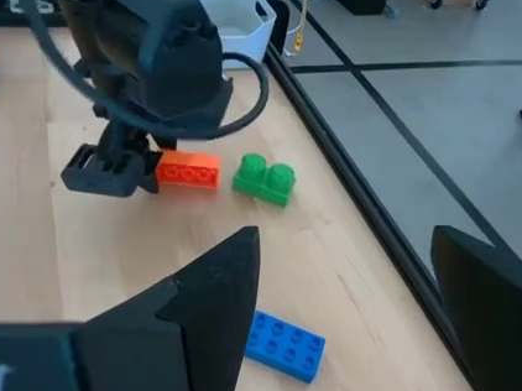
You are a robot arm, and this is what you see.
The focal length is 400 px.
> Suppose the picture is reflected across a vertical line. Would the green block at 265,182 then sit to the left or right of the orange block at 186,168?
left
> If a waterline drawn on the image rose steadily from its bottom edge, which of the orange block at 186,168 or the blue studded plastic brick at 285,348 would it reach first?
the blue studded plastic brick
